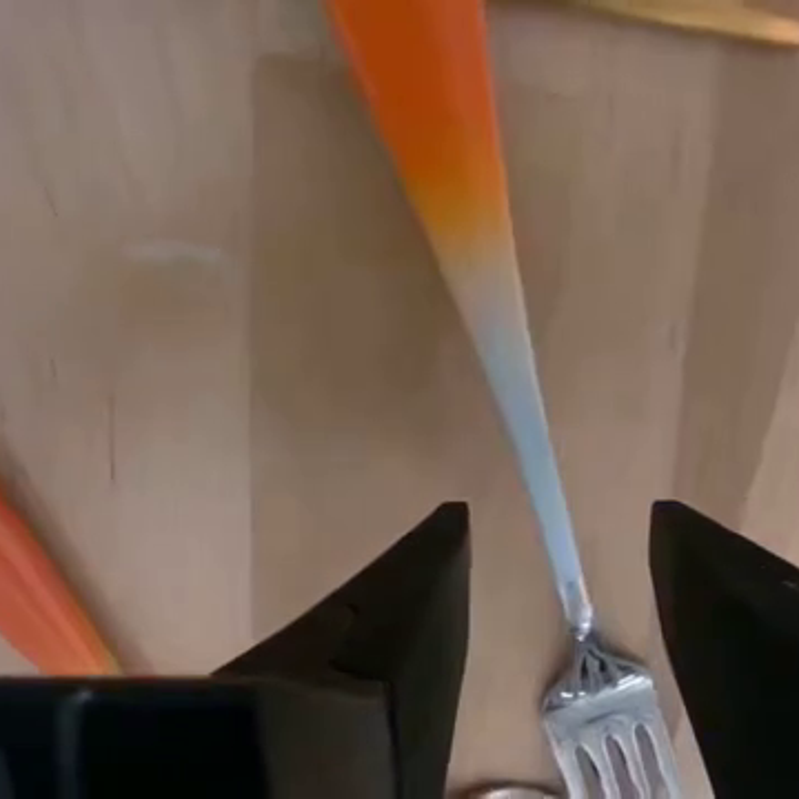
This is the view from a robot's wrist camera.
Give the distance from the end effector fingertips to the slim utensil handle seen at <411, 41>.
roughly 7.2 cm
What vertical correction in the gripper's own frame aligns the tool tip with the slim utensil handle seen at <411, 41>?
up 6.7 cm
